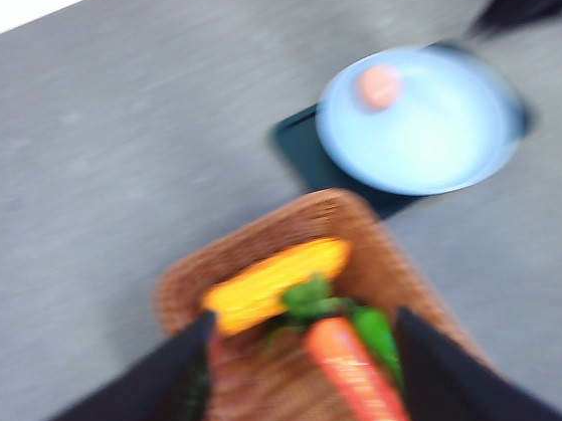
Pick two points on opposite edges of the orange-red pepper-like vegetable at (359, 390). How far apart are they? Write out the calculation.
Actual size ≈ 3.5 cm
Edge pixels: (345, 400), (383, 375)
Size in the image = √((383 − 345)² + (400 − 375)²) = 45 px
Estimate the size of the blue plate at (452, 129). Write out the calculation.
Actual size ≈ 23.6 cm
Edge pixels: (318, 127), (519, 115)
Size in the image = √((519 − 318)² + (127 − 115)²) = 201 px
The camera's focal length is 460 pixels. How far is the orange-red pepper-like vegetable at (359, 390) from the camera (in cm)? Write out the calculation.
Depth = focal length × actual size ÷ size in the image = 460 × 3.5 ÷ 45 = 35.8 cm
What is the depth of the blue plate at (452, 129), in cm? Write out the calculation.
Depth = focal length × actual size ÷ size in the image = 460 × 23.6 ÷ 201 = 54.0 cm
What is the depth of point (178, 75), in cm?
59.1
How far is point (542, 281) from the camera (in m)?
0.440
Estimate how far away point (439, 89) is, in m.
0.560
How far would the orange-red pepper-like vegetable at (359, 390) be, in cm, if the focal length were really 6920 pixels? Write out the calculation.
Depth = focal length × actual size ÷ size in the image = 6920 × 3.5 ÷ 45 = 538.2 cm
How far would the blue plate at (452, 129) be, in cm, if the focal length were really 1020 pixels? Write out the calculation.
Depth = focal length × actual size ÷ size in the image = 1020 × 23.6 ÷ 201 = 119.8 cm
